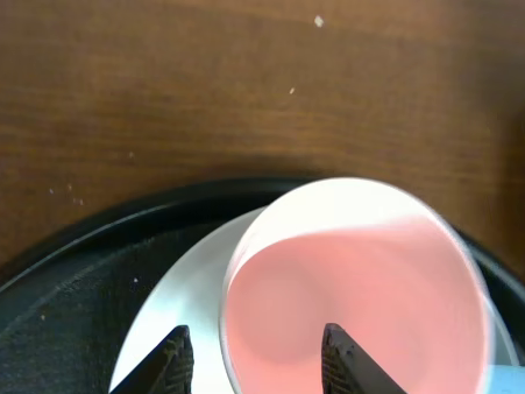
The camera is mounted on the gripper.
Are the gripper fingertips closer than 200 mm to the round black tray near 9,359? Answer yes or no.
Yes

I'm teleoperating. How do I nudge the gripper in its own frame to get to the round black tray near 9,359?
Left by 105 mm, down by 54 mm, forward by 43 mm

